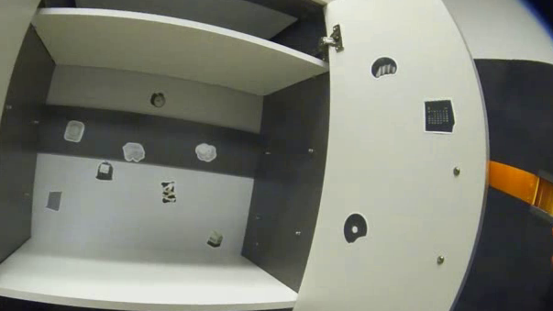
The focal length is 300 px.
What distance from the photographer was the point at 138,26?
0.366 metres

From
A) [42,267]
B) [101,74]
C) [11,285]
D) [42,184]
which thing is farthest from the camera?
[101,74]

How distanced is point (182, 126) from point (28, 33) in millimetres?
371

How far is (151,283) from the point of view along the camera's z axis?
35.2 cm

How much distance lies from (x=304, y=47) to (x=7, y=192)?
595 millimetres

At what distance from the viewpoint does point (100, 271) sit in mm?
350

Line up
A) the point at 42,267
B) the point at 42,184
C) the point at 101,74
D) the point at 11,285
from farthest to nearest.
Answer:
the point at 101,74 > the point at 42,184 > the point at 42,267 > the point at 11,285

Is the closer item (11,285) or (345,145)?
(11,285)

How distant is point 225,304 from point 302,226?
0.193 m

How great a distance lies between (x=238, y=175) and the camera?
647 mm

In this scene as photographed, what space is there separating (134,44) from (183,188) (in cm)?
34.3

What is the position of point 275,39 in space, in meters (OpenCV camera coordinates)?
(0.021, -0.314, 0.665)

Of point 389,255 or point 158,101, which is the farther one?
point 158,101

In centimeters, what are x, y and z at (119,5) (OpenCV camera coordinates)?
(-29.5, -40.6, 51.4)

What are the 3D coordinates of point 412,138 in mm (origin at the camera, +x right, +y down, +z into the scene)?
(163, -30, 321)

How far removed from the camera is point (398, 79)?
348 millimetres

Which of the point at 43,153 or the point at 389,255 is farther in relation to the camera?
the point at 43,153

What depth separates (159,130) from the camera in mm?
566

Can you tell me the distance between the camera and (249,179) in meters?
0.660

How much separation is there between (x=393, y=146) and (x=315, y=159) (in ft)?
0.540

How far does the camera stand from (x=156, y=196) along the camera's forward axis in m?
0.556

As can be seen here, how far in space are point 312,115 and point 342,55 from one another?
0.132 m

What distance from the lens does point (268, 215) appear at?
1.879 ft
